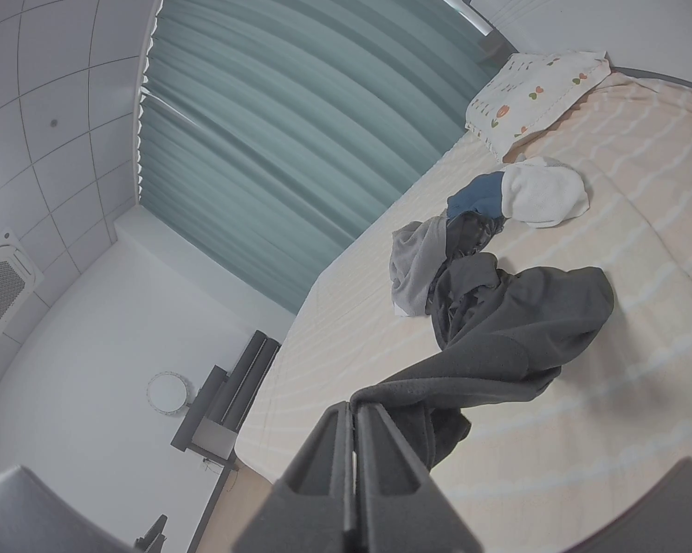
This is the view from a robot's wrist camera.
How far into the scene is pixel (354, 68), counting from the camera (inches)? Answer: roughly 46.3 inches
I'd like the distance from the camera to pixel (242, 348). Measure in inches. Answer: roughly 114.4 inches
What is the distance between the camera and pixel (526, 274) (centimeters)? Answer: roughly 28.4 centimeters
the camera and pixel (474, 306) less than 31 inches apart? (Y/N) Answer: Y
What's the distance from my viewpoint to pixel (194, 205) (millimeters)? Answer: roughly 2345 millimeters
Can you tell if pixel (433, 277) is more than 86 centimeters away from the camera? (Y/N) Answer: N
